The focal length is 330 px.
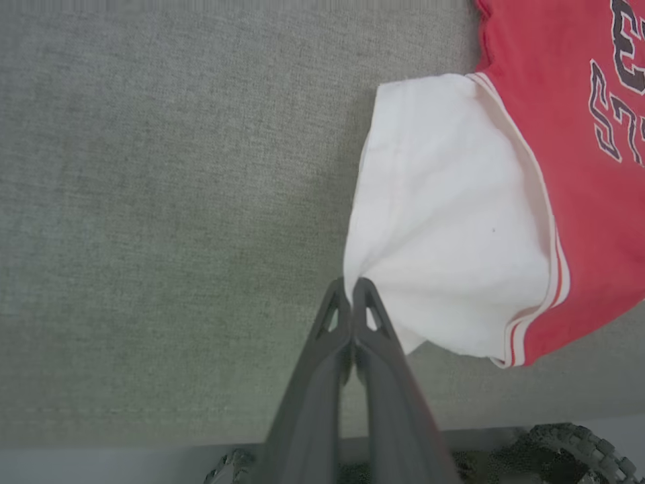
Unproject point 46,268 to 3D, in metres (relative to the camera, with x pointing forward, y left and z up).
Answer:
(0.136, 0.106, -0.010)

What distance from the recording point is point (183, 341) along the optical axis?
0.146 meters

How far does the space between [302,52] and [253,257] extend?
102mm

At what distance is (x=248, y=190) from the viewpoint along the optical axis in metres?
0.153

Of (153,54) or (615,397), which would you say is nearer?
(153,54)

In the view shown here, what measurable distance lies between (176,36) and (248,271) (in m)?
0.108

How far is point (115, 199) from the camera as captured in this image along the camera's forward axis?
14.2 cm

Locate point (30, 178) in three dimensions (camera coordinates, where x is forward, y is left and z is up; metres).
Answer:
(0.136, 0.112, 0.024)

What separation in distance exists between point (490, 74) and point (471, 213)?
0.087 metres

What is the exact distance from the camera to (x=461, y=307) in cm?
15.0

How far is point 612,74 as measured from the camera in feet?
0.694

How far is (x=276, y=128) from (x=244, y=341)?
0.323 ft

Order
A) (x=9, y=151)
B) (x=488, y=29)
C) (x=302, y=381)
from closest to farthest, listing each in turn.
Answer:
(x=302, y=381), (x=9, y=151), (x=488, y=29)

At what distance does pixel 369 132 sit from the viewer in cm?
15.6

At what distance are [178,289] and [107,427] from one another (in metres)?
0.062

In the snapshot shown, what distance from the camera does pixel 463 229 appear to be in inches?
5.88

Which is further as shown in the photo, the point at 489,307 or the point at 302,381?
the point at 489,307

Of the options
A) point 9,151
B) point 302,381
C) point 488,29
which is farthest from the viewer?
point 488,29

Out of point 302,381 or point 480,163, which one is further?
point 480,163

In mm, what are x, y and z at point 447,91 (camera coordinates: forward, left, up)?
(170, -67, 80)

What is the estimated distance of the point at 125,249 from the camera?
142 mm

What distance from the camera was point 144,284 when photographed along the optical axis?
14.3 cm
